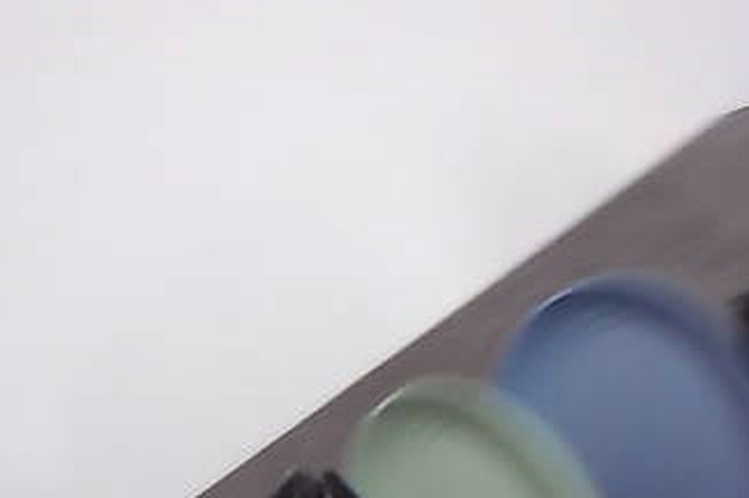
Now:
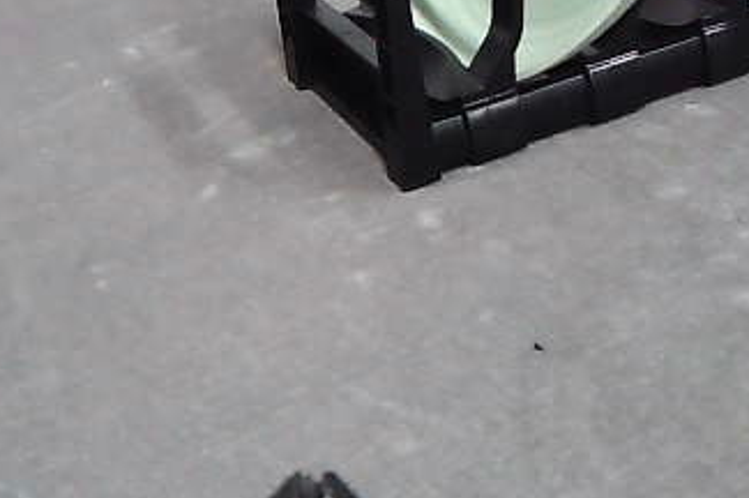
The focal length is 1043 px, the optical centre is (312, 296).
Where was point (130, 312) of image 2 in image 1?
out of view
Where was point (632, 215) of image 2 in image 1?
out of view
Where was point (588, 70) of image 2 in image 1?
out of view
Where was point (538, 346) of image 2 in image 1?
out of view
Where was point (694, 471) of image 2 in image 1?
out of view
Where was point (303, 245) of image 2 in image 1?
out of view
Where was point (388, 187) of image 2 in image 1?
out of view
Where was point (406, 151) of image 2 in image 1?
out of view
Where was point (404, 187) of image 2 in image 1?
out of view
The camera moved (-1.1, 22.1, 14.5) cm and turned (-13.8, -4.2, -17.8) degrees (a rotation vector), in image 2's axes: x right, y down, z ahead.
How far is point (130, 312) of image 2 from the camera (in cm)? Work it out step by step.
In image 1: out of view, so can't triangulate
Depth ≈ 34.5 cm
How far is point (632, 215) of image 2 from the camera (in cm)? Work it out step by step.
In image 1: out of view, so can't triangulate
Depth ≈ 35.2 cm
